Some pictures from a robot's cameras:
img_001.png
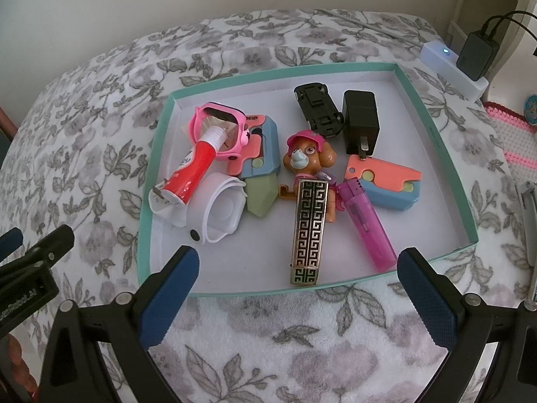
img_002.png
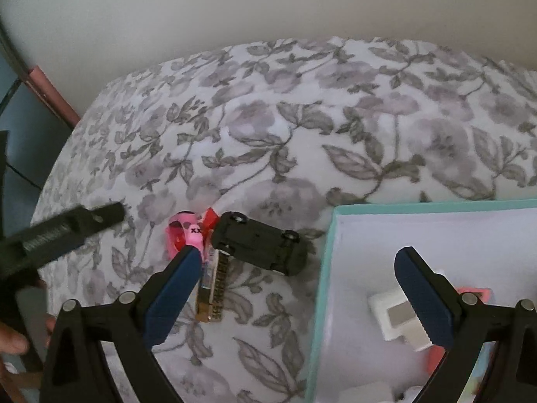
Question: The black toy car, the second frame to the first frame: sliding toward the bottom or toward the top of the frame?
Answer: toward the top

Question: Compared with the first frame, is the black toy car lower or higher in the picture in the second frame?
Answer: lower

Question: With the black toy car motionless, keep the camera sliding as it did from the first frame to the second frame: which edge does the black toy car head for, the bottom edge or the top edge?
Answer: the bottom edge

